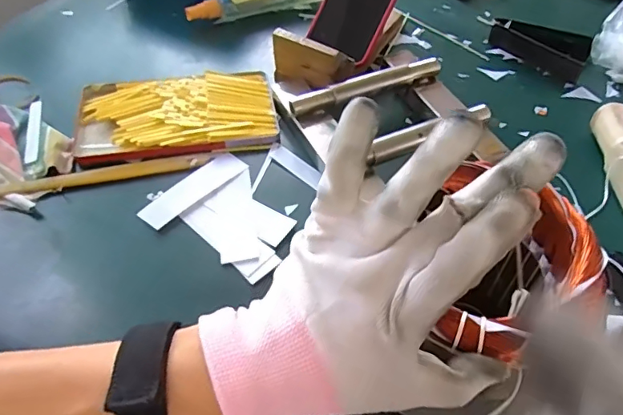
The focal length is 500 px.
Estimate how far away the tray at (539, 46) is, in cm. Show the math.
Endpoints: (488, 39), (586, 61)
Actual size ≈ 12.9 cm
Size in pixels = √((586 − 488)² + (61 − 39)²) = 100 px
Distance from the camera = focal length × actual size ÷ size in pixels = 500 × 12.9 ÷ 100 = 64.5 cm
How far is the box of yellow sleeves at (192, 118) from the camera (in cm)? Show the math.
Endpoints: (74, 128), (274, 107)
Actual size ≈ 21.6 cm
Size in pixels = √((274 − 74)² + (128 − 107)²) = 201 px
Distance from the camera = focal length × actual size ÷ size in pixels = 500 × 21.6 ÷ 201 = 53.7 cm
